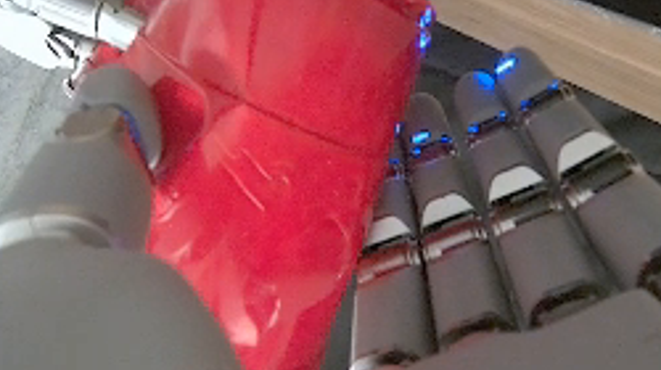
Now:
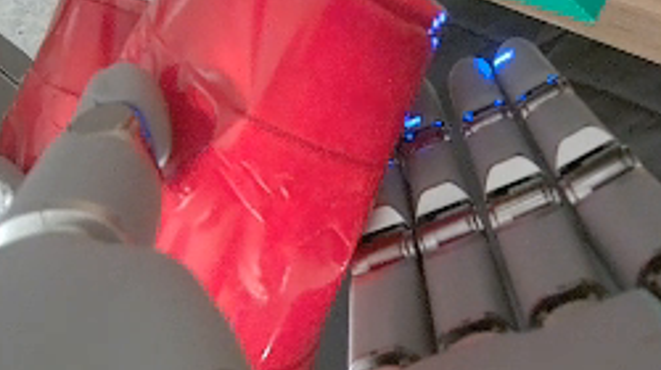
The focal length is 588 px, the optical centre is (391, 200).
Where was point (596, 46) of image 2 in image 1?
[452, 34]
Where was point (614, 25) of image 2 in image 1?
[464, 16]
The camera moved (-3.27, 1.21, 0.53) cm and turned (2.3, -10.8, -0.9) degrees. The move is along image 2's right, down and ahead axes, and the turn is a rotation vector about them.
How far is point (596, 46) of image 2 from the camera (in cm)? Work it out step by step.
Match in image 1: (452, 34)
Lens distortion: small, but non-square pixels can throw off triangulation
Estimated depth ≈ 75.4 cm
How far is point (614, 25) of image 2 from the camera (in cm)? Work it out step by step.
Match in image 1: (464, 16)
Lens distortion: small, but non-square pixels can throw off triangulation
Estimated depth ≈ 63.2 cm
